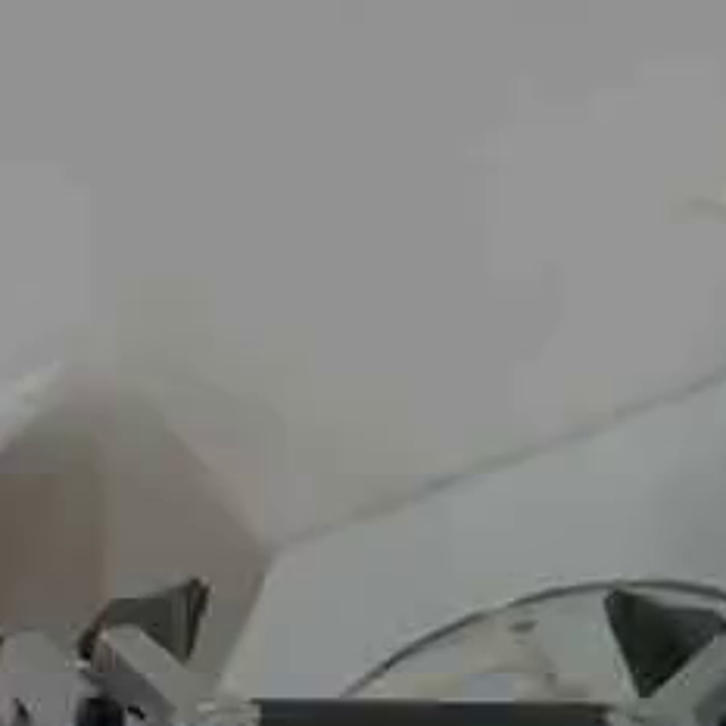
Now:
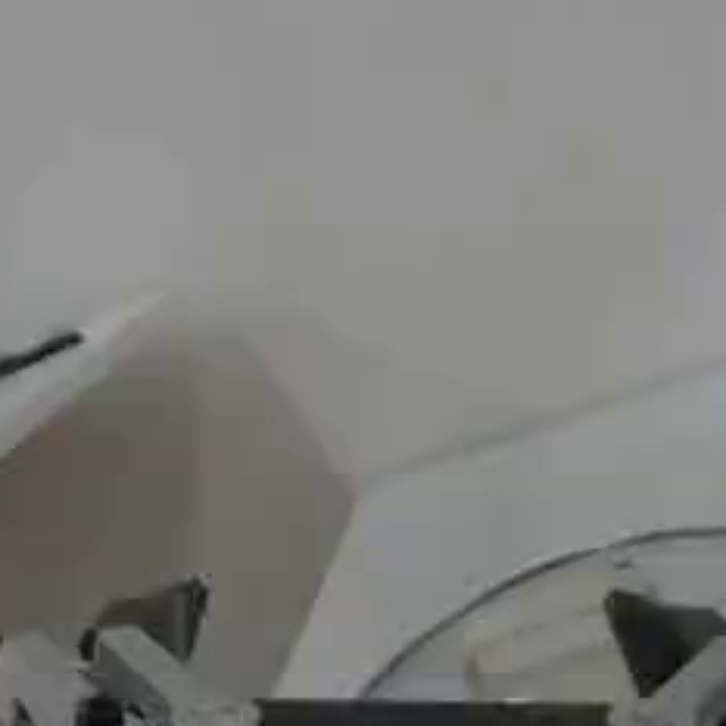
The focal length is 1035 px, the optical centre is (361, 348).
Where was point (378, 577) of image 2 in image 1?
[287, 646]
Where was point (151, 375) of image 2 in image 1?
[56, 445]
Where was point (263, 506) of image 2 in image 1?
[175, 575]
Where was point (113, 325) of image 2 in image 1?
[13, 396]
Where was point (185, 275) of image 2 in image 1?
[89, 342]
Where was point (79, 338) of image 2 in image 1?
out of view
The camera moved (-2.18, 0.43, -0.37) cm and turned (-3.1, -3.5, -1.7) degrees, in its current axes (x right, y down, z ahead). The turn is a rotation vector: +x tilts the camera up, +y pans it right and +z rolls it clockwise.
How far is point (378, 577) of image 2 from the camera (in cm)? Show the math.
Match in image 1: (287, 646)
Lens distortion: small
Corrected for the turn = (287, 646) rotated by (3.1, 3.5, 1.7) degrees = (343, 584)
Shift in x = 343 − 378 = -35 px
Pixels from centre = 343 − 361 = -18 px
Depth = (focal length × move right − pixels from centre × move ahead) ÷ shift = (1035 × (-2.18) − (-18) × (-0.37)) ÷ (-35) = (-2256.3 − 6.66) ÷ (-35) = -2262.96 ÷ (-35) = 64.7 cm
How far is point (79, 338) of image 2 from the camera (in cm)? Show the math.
Match in image 1: out of view, so can't triangulate
Depth ≈ 71.7 cm
